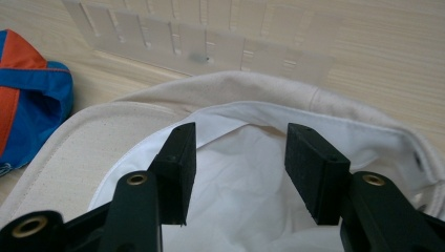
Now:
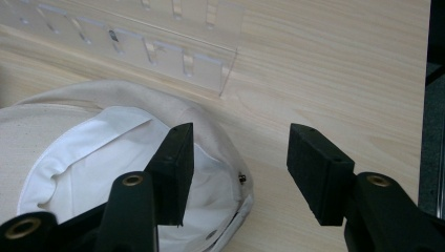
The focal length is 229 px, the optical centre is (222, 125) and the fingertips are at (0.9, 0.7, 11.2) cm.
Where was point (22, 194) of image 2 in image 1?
[92, 204]
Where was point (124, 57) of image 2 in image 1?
[213, 67]
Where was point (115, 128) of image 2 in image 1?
[203, 134]
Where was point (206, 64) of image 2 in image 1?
[309, 66]
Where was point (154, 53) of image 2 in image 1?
[252, 56]
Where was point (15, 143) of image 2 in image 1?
[96, 144]
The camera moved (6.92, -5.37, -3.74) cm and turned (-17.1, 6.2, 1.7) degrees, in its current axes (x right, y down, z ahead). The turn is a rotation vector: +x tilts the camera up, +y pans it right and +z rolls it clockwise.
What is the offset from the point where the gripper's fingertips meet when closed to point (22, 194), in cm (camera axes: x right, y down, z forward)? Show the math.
In image 1: (92, 204)
Lens distortion: small
Without the rotation = (92, 204) rotated by (17.1, -6.2, -1.7) degrees = (68, 140)
Disparity in y = 140 - 194 = -54 px
Pixels from centre = 140 - 125 = 15 px
Depth = (focal length × move down - pixels from centre × move ahead) / disparity = (229 × (-5.37) - 15 × (-3.74)) / (-54) = (-1229.73 - (-56.1)) / (-54) = -1173.63 / (-54) = 21.7 cm
Right of the camera ≈ -19.1 cm
Down from the camera ≈ 6.6 cm
Offset = (right, down, depth) - fingertips = (-19.1, 6.6, 21.7) - (0.9, 0.7, 11.2) = (-20.0, 5.9, 10.5) cm
If I closed now, would that point be between the fingertips? no
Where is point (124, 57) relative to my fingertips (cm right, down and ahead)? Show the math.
In image 1: (213, 67)
Lens distortion: small
Without the rotation = (213, 67) rotated by (17.1, -6.2, -1.7) degrees = (182, -15)
Disparity in y = -15 - 57 = -72 px
Pixels from centre = -15 - 125 = -140 px
Depth = (focal length × move down - pixels from centre × move ahead) / disparity = (229 × (-5.37) - (-140) × (-3.74)) / (-72) = (-1229.73 - 523.6) / (-72) = -1753.33 / (-72) = 24.4 cm
Right of the camera = (x - centre x) × depth / focal length = (124 - 222) × 24.4 / 229 = -10.4 cm
Down from the camera = (y - centre y) × depth / focal length = (57 - 125) × 24.4 / 229 = -7.2 cm
Offset = (right, down, depth) - fingertips = (-10.4, -7.2, 24.4) - (0.9, 0.7, 11.2) = (-11.3, -7.9, 13.2) cm
If I closed now, would that point be between the fingertips? no
